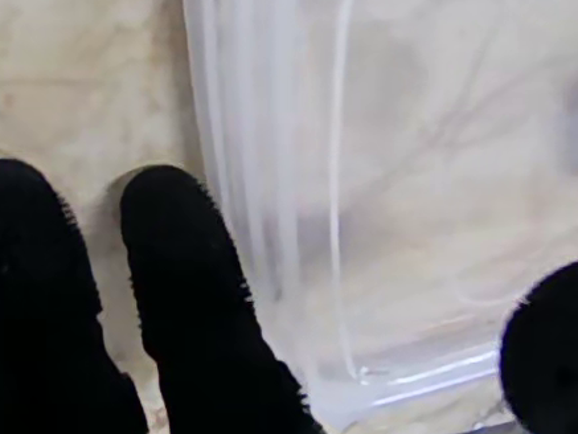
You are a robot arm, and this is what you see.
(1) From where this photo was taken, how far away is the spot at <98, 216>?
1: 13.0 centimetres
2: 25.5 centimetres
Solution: 1: 13.0 centimetres
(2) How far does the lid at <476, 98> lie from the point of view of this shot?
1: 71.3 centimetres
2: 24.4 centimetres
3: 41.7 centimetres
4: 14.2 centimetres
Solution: 4: 14.2 centimetres
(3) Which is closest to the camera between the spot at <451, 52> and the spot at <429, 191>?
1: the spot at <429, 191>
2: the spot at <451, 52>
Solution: 2: the spot at <451, 52>
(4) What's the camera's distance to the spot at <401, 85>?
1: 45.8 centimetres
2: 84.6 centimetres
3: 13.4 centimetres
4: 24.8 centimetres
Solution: 3: 13.4 centimetres
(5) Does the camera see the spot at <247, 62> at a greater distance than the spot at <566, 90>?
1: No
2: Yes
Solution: 1: No
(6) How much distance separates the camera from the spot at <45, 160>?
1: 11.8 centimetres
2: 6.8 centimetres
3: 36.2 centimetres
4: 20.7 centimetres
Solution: 1: 11.8 centimetres
